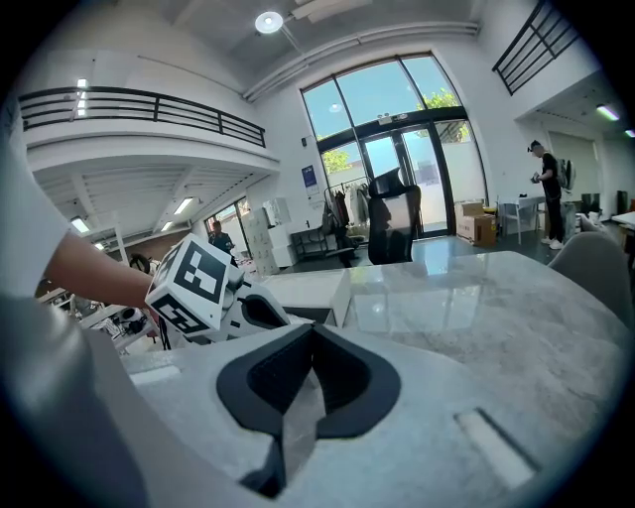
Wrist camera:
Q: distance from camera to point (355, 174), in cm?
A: Roughly 303.2 centimeters
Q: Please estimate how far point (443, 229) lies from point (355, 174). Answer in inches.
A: Roughly 88.0 inches
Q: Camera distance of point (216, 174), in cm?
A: Roughly 287.6 centimeters
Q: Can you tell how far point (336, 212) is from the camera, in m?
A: Roughly 2.991 meters
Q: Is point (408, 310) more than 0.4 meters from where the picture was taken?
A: No
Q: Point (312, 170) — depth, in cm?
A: Roughly 312.3 centimeters
